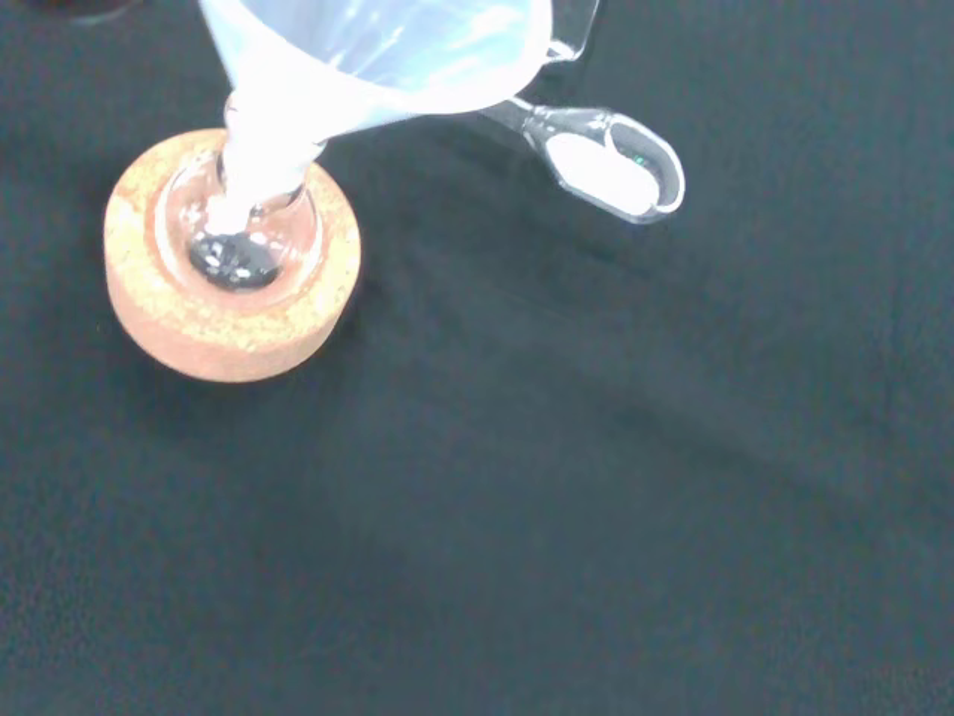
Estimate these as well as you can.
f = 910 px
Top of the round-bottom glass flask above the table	9.2 centimeters
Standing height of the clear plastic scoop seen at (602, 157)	2.1 centimeters
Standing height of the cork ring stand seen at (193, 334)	3.0 centimeters
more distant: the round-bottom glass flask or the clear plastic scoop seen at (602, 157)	The clear plastic scoop
